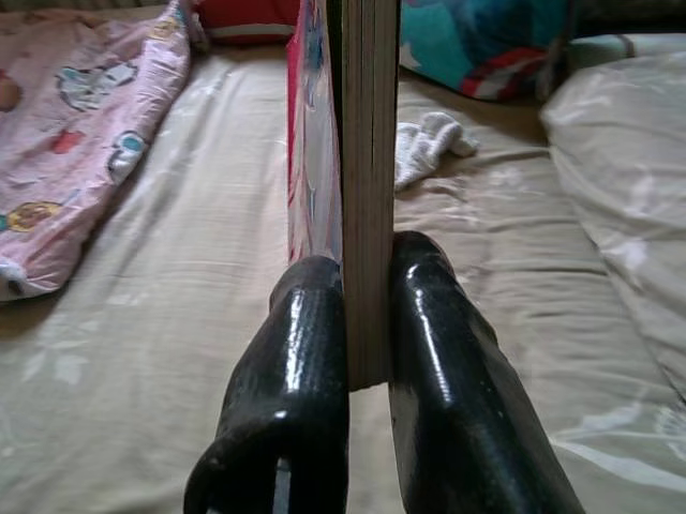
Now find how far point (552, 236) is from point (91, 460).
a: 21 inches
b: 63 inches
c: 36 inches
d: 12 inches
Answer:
a: 21 inches
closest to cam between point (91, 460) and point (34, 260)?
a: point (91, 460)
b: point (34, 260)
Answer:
a: point (91, 460)
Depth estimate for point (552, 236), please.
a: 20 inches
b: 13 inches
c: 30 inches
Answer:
a: 20 inches
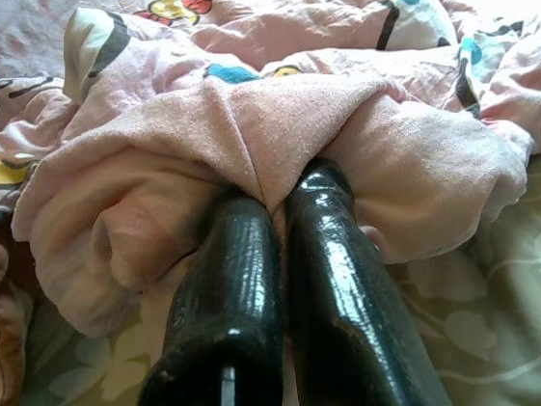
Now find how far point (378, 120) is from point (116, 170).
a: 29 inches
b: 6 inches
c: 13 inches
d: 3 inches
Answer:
d: 3 inches
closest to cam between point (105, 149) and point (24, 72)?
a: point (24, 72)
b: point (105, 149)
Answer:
b: point (105, 149)
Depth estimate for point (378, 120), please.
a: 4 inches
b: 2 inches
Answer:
a: 4 inches
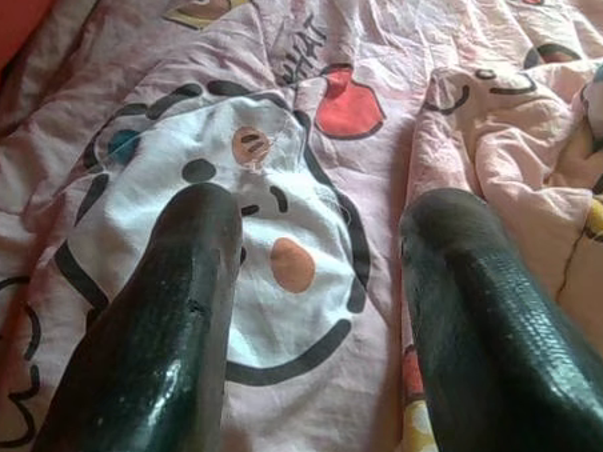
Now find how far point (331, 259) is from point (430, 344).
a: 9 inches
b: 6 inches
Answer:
a: 9 inches
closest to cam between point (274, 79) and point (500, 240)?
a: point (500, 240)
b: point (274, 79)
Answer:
a: point (500, 240)
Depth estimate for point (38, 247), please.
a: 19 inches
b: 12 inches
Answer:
b: 12 inches
